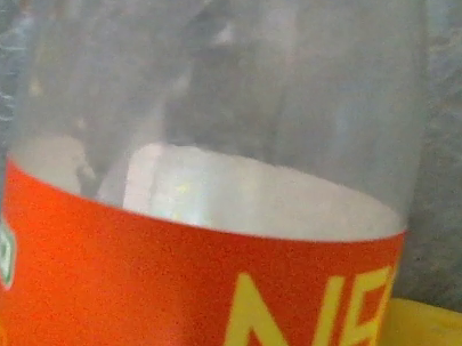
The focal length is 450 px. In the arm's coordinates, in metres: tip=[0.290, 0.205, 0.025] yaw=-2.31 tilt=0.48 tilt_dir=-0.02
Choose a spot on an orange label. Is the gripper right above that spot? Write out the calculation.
Orange label: pixel (140, 322)
Going straight down, the gripper lands at: (212, 301)
Gap right in the picture: about 0.005 m, ignoring height (the point only appears left of the landing spot because of the viewpoint)
Gap up in the picture: about 0.018 m, ignoring height (the point only appears below the landing spot because of the viewpoint)
Picture right, in the arm's axes = (cos(yaw), sin(yaw)) = (cos(-2.31), sin(-2.31)) = (-0.674, -0.739)
Picture up, in the arm's axes = (-sin(yaw), cos(yaw)) = (0.739, -0.674)
Move = gap right * picture right + gap up * picture up = 0.005 * (-0.674, -0.739) + 0.018 * (0.739, -0.674) = (0.010, -0.016) m
New position = tip + move = (0.290, 0.205) + (0.010, -0.016) = (0.300, 0.189) m
Distance to move = sqrt(0.010^2 + (-0.016)^2) = 0.019 m
Lined up (within 0.02 m)? 0.019 < 0.02, so yes
